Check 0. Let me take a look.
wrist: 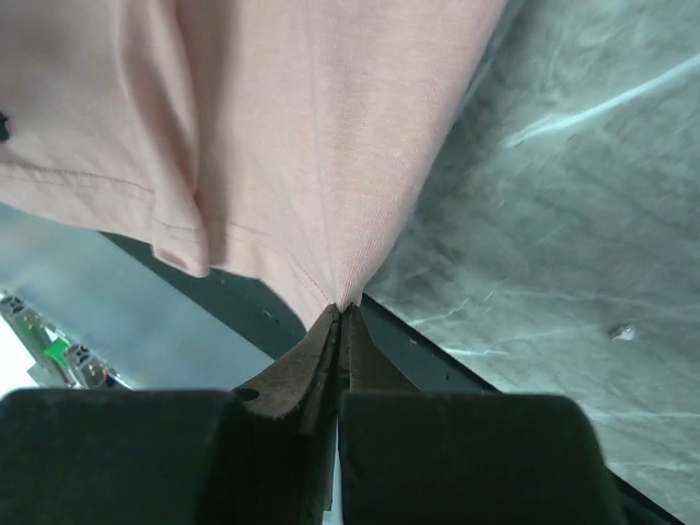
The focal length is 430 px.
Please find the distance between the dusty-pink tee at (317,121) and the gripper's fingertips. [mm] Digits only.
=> 65
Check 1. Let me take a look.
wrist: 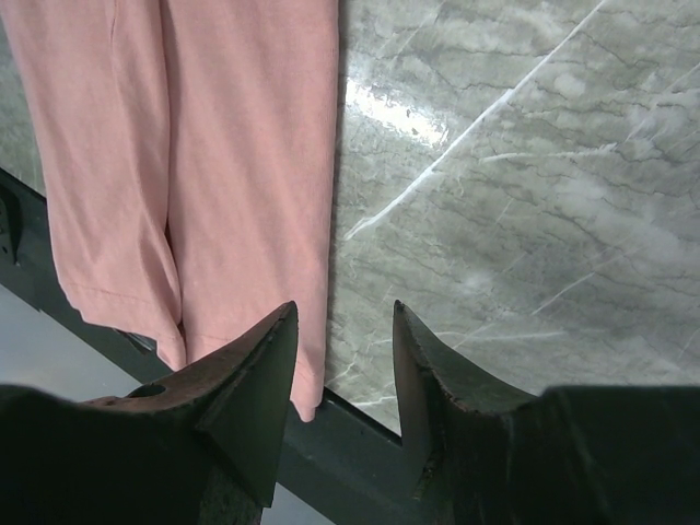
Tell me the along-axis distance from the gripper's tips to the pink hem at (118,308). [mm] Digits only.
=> 90
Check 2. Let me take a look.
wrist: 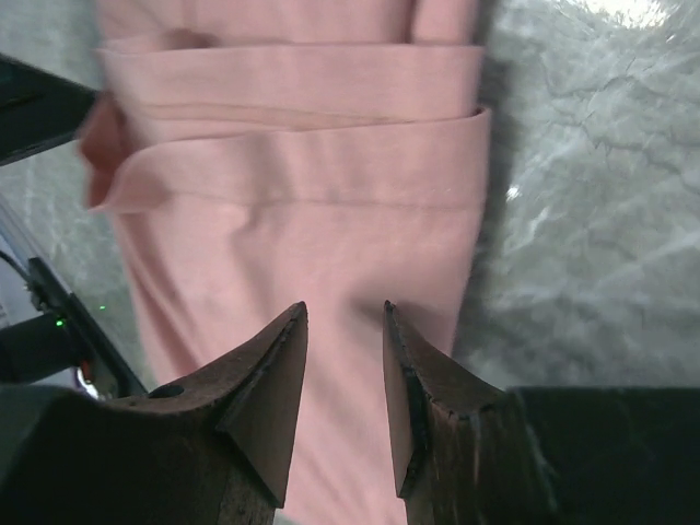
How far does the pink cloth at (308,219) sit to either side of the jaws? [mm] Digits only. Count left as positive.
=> 14
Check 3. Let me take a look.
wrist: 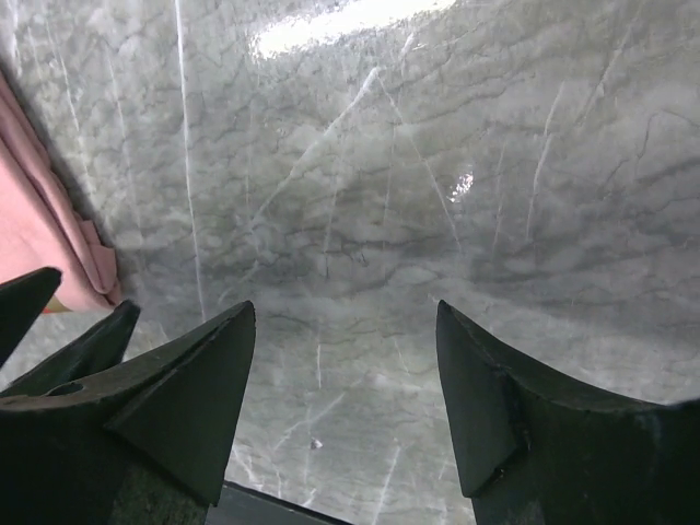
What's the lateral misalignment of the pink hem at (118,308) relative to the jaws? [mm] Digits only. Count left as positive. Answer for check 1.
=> 171
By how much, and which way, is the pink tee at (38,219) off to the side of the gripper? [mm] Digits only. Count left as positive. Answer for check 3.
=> 171
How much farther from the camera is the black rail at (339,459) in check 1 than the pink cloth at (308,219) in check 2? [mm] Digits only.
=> 124
